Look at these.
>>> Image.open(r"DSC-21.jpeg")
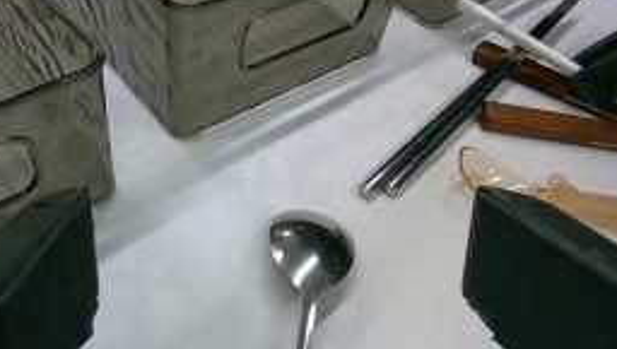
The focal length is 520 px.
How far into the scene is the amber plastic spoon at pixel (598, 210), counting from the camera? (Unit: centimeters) 26.3 centimeters
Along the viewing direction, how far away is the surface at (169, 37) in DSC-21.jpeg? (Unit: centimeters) 21.3 centimeters
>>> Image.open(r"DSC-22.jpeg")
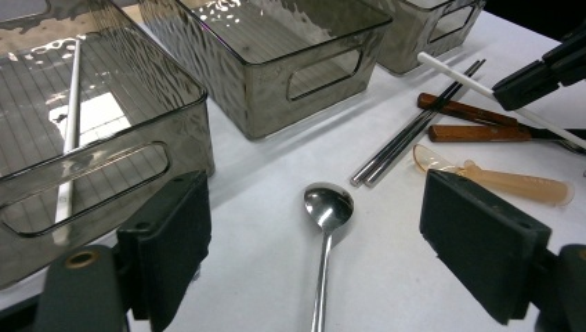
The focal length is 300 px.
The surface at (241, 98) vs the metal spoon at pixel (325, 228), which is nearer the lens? the metal spoon at pixel (325, 228)
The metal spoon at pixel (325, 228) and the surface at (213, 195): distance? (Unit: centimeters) 8.6 centimeters
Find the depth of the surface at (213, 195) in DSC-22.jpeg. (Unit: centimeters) 22.3 centimeters
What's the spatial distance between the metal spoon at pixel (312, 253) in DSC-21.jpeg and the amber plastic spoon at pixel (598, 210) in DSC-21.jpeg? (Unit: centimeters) 14.1 centimeters
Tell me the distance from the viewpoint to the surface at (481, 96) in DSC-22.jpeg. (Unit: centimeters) 33.4 centimeters
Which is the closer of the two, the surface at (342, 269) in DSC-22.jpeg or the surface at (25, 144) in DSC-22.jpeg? the surface at (342, 269) in DSC-22.jpeg
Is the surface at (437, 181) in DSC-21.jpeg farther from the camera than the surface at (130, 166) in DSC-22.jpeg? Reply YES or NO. YES
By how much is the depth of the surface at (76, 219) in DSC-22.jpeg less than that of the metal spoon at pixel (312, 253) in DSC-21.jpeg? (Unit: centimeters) 5.2 centimeters
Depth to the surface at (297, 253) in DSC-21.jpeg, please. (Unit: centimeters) 22.0 centimeters
